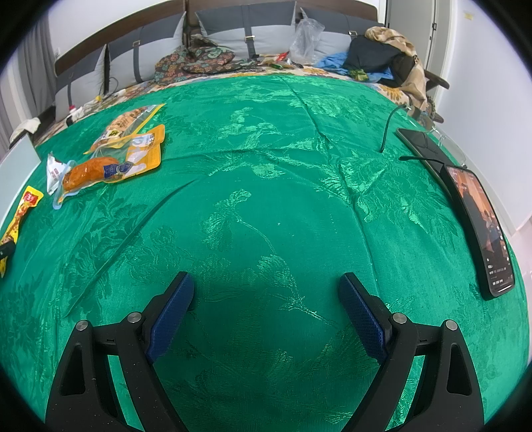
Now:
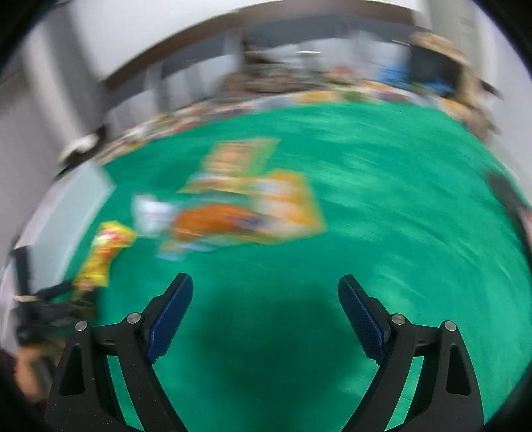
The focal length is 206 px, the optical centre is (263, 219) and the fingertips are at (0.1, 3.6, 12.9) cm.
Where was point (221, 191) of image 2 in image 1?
[107, 148]
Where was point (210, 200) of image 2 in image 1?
[96, 156]
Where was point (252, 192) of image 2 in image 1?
[127, 146]
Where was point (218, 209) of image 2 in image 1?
[97, 161]
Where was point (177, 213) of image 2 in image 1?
[70, 169]
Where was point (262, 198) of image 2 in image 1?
[132, 150]
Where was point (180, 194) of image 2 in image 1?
[83, 156]
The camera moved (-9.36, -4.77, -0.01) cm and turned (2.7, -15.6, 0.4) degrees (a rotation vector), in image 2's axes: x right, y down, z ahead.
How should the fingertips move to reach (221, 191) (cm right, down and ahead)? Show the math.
Same point in image 1: (107, 148)
Lens distortion: too large to triangulate
Depth ≈ 25.7 cm
Right of the camera = (x − centre x) × depth ÷ focal length = (221 − 263) × 25.7 ÷ 206 = -5.2 cm
Down from the camera = (y − centre y) × depth ÷ focal length = (191 − 219) × 25.7 ÷ 206 = -3.5 cm
Offset = (right, down, depth) − fingertips = (-5.2, -3.5, 25.7) − (0.1, 3.6, 12.9) = (-5.3, -7.1, 12.8) cm
Would the fingertips close on that exact spot? no
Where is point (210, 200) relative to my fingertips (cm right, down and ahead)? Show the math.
Same point in image 1: (96, 156)
Lens distortion: too large to triangulate
Depth ≈ 25.0 cm
Right of the camera = (x − centre x) × depth ÷ focal length = (210 − 263) × 25.0 ÷ 206 = -6.4 cm
Down from the camera = (y − centre y) × depth ÷ focal length = (200 − 219) × 25.0 ÷ 206 = -2.3 cm
Offset = (right, down, depth) − fingertips = (-6.4, -2.3, 25.0) − (0.1, 3.6, 12.9) = (-6.5, -5.9, 12.1) cm
Would the fingertips close on that exact spot? no
